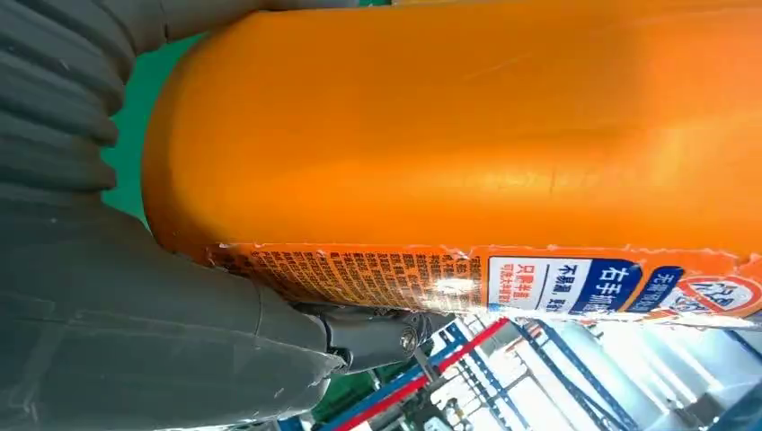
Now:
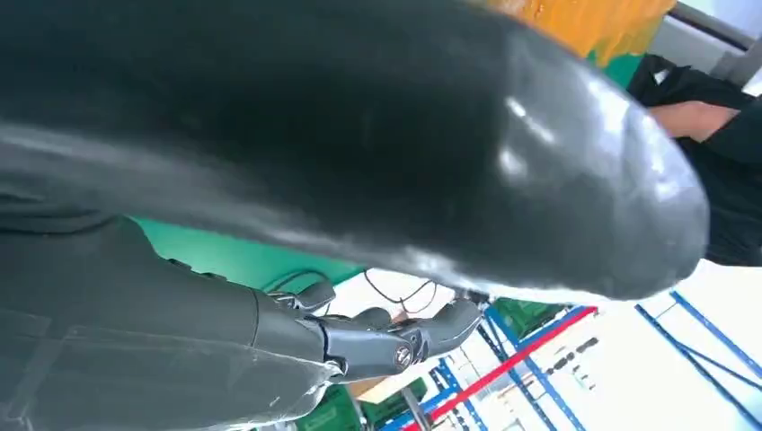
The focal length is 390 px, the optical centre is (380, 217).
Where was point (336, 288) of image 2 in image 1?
hidden
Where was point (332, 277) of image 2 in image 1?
hidden
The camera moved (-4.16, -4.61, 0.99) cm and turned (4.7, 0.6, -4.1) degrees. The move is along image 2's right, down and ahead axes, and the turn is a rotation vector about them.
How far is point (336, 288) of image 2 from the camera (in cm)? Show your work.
Match in image 1: hidden, so can't triangulate
Estimated depth ≈ 77.2 cm
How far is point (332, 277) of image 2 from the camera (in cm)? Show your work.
Match in image 1: hidden, so can't triangulate
Estimated depth ≈ 74.3 cm
